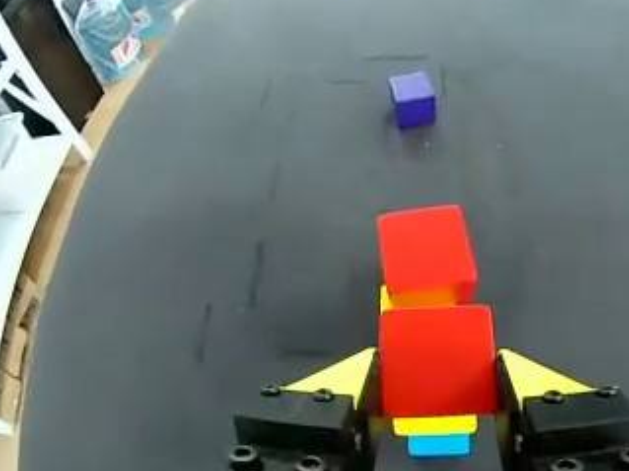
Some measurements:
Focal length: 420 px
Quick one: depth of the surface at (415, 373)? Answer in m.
roughly 0.103 m
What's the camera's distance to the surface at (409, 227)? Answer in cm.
roughly 14.2 cm
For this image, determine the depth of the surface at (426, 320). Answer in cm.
roughly 11.1 cm
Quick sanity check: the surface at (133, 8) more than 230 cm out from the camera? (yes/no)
no
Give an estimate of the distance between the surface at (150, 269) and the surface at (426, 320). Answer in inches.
roughly 10.0 in
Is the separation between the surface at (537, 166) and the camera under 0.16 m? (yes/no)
no
